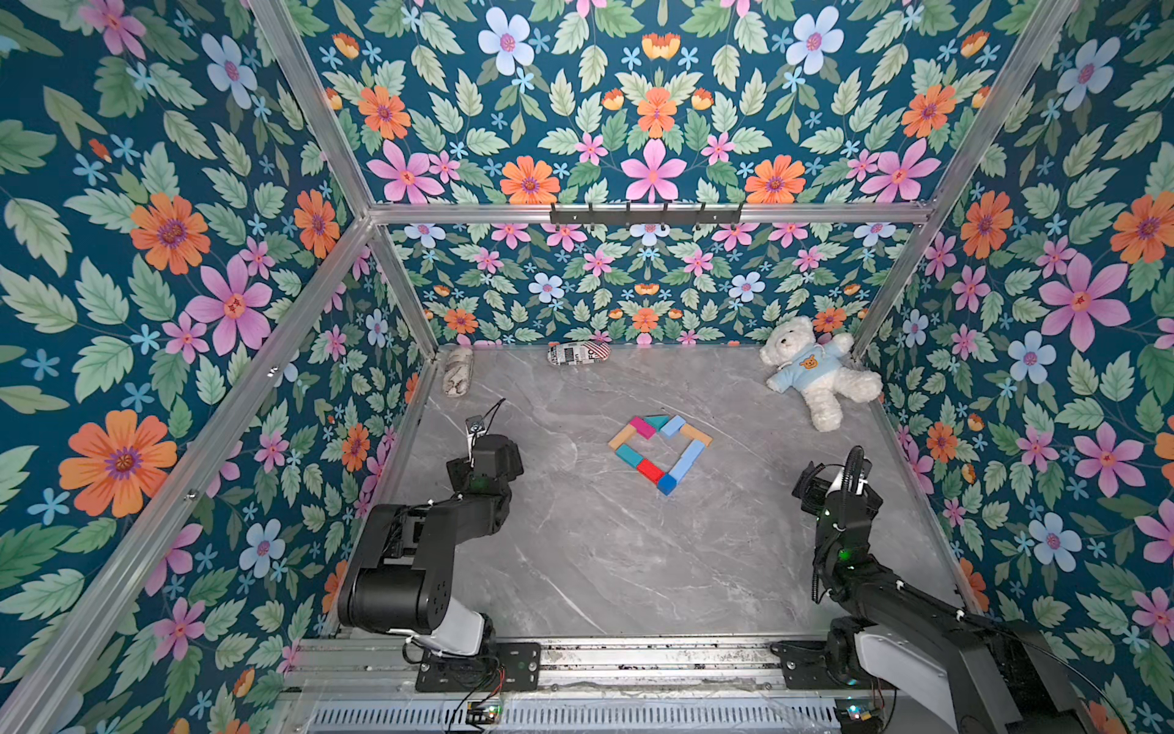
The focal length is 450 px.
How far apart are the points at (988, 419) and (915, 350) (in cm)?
24.8
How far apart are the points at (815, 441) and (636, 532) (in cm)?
47.1
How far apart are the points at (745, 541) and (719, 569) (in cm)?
8.0
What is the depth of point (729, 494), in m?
0.96
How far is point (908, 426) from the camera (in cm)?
106.5
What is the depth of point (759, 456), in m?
1.01
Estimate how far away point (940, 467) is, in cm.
96.3
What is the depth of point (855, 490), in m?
0.73
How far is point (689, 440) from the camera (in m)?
1.03
